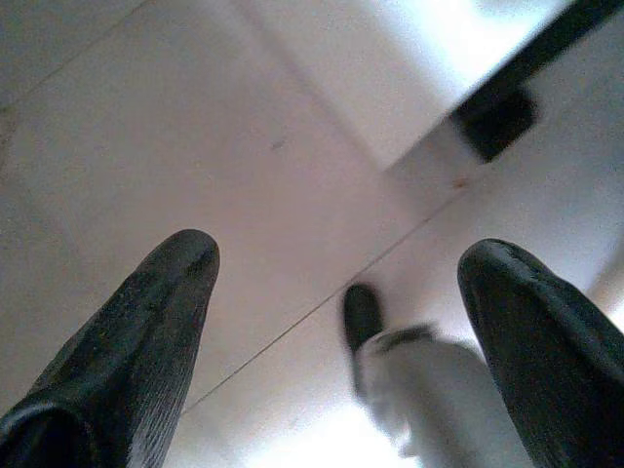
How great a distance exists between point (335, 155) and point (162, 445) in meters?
0.584

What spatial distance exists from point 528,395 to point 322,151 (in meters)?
0.580

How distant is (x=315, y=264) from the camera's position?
631mm

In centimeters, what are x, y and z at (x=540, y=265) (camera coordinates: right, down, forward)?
(4.7, 0.7, 8.3)

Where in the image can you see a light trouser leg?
(390, 362)

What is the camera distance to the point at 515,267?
0.271ft

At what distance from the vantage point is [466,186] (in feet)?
2.074

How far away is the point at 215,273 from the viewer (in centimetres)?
10.4

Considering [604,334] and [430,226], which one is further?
[430,226]

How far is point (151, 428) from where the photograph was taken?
0.217 ft

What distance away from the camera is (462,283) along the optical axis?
0.102 meters

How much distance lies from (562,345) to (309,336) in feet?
1.920

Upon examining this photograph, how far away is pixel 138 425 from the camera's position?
0.061 metres

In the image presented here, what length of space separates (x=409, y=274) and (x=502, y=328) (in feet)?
1.850

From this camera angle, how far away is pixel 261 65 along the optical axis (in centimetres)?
63.6

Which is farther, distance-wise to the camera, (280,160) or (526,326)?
(280,160)

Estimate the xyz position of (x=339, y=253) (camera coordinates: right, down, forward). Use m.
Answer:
(0.038, 0.034, 0.632)
